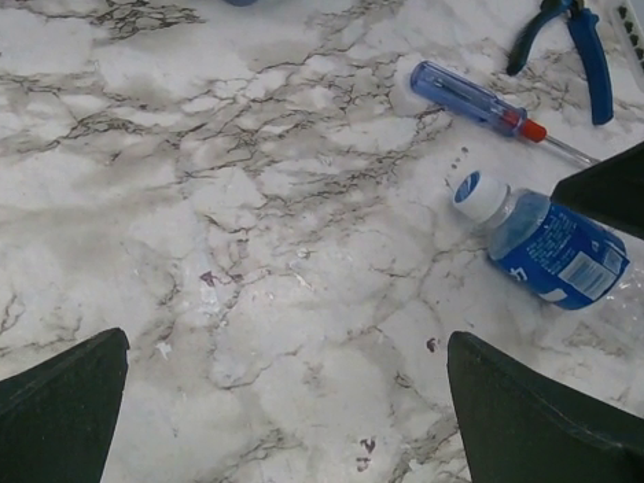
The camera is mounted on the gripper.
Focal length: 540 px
(1) Judge whether the surface at 96,434 lies more than 8 centimetres away from the camera. (yes/no)
Solution: yes
(2) Quick one: depth of the surface at 83,217? Use cm. Roughly is fine. Write numbers in words.
Solution: twenty-eight centimetres
(3) I want to know how far the surface at 574,382 is from the camera. Use cm. Roughly is fine. Write numbers in words.
Solution: forty centimetres
(4) So how far is the surface at 574,382 from the surface at 144,249? Use cm. Roughly is fine. Write numbers in words.
Solution: thirty-two centimetres
(5) Distance of the surface at 272,428 relative to the surface at 599,343? Use cm. Roughly is fine. Write numbers in words.
Solution: twenty-eight centimetres
(6) How long would a straight line from the surface at 83,217 to the surface at 96,434 be? Use cm. Roughly is fine. Write numbers in words.
Solution: nineteen centimetres
(7) Please tell me the depth of the surface at 599,343 as seen from the camera. Use cm. Roughly is fine. Write numbers in words.
Solution: forty-two centimetres
